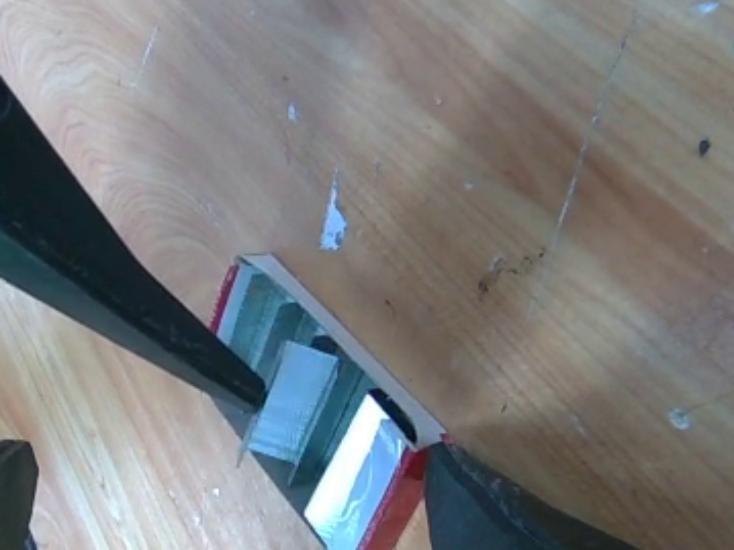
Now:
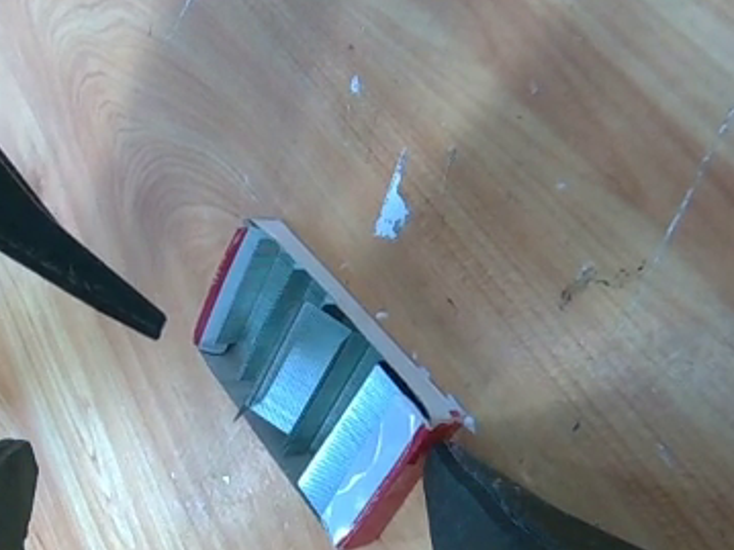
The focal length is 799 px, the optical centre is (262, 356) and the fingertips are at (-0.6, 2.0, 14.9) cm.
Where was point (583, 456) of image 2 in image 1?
[512, 434]
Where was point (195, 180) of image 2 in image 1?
[167, 214]
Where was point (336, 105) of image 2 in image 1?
[277, 132]
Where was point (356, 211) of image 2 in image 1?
[304, 228]
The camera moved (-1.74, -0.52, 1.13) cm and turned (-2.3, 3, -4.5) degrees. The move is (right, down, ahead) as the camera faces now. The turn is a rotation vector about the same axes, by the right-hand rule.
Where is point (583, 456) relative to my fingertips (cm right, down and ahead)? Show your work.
Match in image 1: (512, 434)
Lens distortion: small
Without the rotation = (512, 434) rotated by (2.3, -3, 4.5) degrees = (461, 418)
Disparity in x = 461 - 583 = -122 px
Pixels from centre = 461 - 262 = 199 px
Depth = (focal length × move right - pixels from centre × move ahead) / disparity = (799 × (-1.74) - 199 × 1.13) / (-122) = (-1390.26 - 224.87) / (-122) = -1615.13 / (-122) = 13.2 cm
Right of the camera = (x - centre x) × depth / focal length = (583 - 262) × 13.2 / 799 = 5.3 cm
Down from the camera = (y - centre y) × depth / focal length = (456 - 356) × 13.2 / 799 = 1.7 cm
Offset = (right, down, depth) - fingertips = (5.3, 1.7, 13.2) - (-0.6, 2.0, 14.9) = (5.9, -0.3, -1.7) cm
Between the fingers? no
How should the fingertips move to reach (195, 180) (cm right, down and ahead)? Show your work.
Match in image 1: (167, 214)
Lens distortion: small
Without the rotation = (167, 214) rotated by (2.3, -3, 4.5) degrees = (136, 171)
Disparity in x = 136 - 195 = -59 px
Pixels from centre = 136 - 262 = -126 px
Depth = (focal length × move right - pixels from centre × move ahead) / disparity = (799 × (-1.74) - (-126) × 1.13) / (-59) = (-1390.26 - (-142.38)) / (-59) = -1247.88 / (-59) = 21.2 cm
Right of the camera = (x - centre x) × depth / focal length = (195 - 262) × 21.2 / 799 = -1.8 cm
Down from the camera = (y - centre y) × depth / focal length = (180 - 356) × 21.2 / 799 = -4.7 cm
Offset = (right, down, depth) - fingertips = (-1.8, -4.7, 21.2) - (-0.6, 2.0, 14.9) = (-1.2, -6.7, 6.3) cm
Between the fingers? no
